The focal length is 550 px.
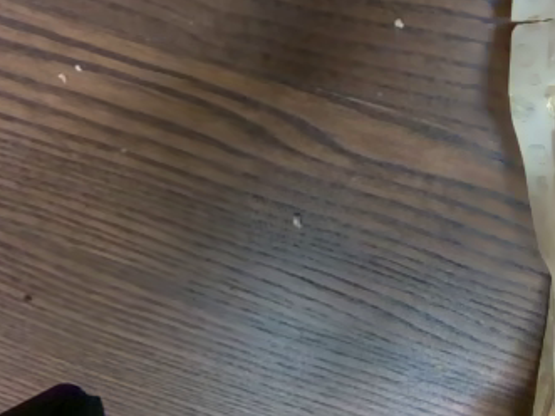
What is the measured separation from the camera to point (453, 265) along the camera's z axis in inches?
6.18

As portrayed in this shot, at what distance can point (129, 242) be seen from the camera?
186 millimetres

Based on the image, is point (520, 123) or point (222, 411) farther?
point (222, 411)

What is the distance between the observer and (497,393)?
0.548 ft

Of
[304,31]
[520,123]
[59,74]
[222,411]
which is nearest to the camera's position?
[520,123]

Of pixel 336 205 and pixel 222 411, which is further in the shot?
pixel 222 411

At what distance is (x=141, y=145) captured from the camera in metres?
0.172

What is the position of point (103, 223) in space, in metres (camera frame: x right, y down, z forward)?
(-0.056, 0.005, 0.186)

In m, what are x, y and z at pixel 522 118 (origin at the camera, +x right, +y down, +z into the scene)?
(0.059, -0.022, 0.125)

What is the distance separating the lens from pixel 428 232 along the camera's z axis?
15.6cm

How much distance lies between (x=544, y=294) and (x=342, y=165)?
0.071 meters

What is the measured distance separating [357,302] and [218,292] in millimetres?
46

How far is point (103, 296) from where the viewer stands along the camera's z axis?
196 millimetres

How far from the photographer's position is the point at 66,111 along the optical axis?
17.6 centimetres

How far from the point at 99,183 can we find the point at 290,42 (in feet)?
0.251

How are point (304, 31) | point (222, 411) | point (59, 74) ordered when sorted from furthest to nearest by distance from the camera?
point (222, 411) > point (59, 74) > point (304, 31)

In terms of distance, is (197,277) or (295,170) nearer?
(295,170)

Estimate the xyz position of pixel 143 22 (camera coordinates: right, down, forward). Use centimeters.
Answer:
(-3.6, -5.1, 15.9)

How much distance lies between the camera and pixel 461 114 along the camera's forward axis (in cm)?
14.2

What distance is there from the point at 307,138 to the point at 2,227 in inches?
4.41

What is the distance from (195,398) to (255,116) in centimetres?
10.7

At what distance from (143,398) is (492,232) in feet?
0.461

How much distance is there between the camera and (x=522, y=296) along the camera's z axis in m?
0.154
